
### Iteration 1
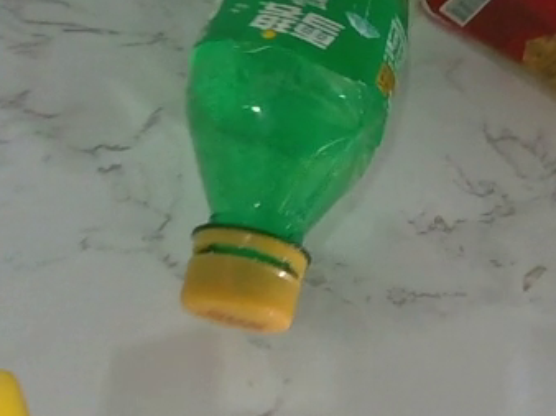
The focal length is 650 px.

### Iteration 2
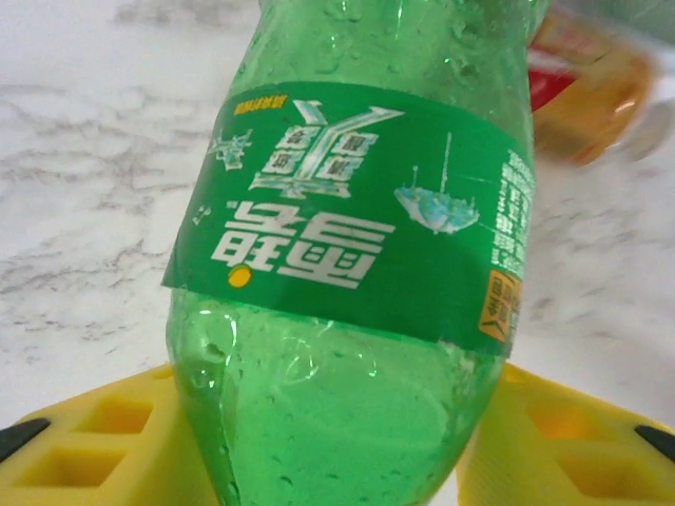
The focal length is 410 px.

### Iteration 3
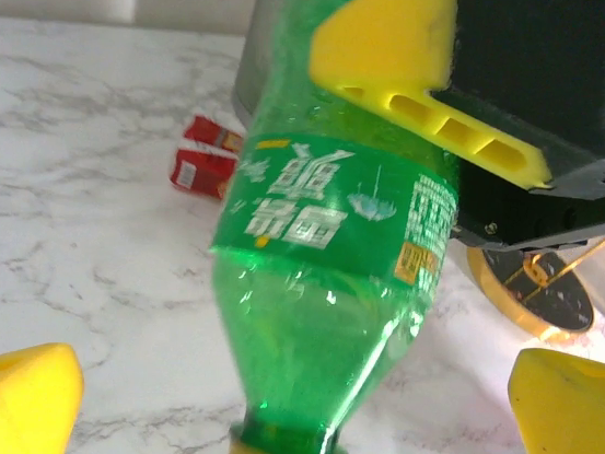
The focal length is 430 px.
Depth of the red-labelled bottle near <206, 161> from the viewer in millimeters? 349 millimeters.
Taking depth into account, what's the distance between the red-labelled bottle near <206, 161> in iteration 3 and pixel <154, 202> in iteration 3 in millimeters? 58 millimeters.
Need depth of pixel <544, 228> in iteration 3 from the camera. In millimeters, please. 134 millimeters.
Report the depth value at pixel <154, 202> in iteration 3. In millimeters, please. 359 millimeters.
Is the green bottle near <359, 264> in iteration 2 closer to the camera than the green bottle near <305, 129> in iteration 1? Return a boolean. True
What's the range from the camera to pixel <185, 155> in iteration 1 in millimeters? 210 millimeters.
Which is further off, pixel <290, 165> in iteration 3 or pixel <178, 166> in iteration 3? Pixel <178, 166> in iteration 3.
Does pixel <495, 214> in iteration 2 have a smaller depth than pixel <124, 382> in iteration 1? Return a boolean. True
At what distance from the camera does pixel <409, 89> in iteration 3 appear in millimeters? 90 millimeters.
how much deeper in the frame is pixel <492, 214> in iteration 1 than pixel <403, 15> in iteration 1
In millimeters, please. 52 millimeters.
